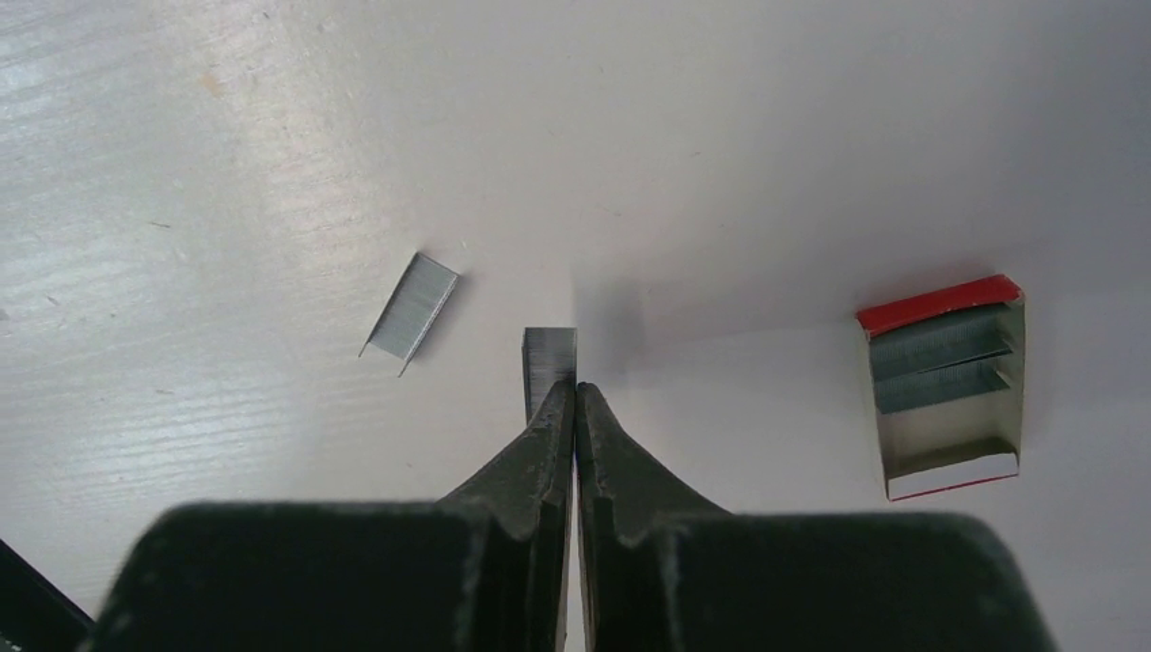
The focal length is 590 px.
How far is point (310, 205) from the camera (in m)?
0.143
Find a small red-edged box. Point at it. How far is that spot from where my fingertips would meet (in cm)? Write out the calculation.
Where the fingertips would meet: at (573, 393), depth ~ 14.9 cm
Small red-edged box: at (941, 336), depth ~ 15.3 cm
Ahead = object depth - fingertip depth = 15.3 - 14.9 = 0.4 cm
Right of the fingertips ~ 9.7 cm
Down from the fingertips ~ -1.5 cm
Distance = sqrt(ahead**2 + right**2 + down**2) = sqrt(0.4**2 + 9.7**2 + (-1.5)**2) = 9.8 cm
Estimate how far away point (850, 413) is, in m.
0.175
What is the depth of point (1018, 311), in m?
0.145
